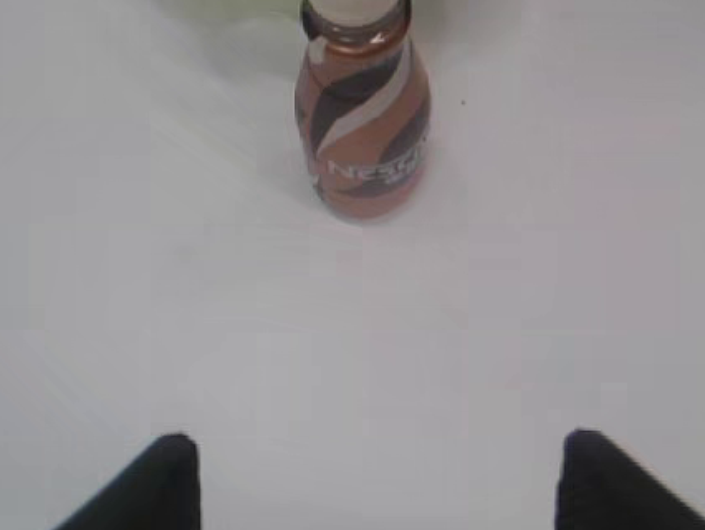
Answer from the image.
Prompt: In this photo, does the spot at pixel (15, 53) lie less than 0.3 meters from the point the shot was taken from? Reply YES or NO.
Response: NO.

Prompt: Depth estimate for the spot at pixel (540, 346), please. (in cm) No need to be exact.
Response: The spot at pixel (540, 346) sits about 38 centimeters away.

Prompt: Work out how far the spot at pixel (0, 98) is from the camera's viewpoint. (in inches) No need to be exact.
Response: It's 17 inches away.

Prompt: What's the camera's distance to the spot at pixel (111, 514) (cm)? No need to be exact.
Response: That's 9 centimeters.

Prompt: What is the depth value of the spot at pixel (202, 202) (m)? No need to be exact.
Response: 0.41 meters or so.

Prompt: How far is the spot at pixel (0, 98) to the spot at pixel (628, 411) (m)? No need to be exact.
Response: Around 0.35 meters, point to point.

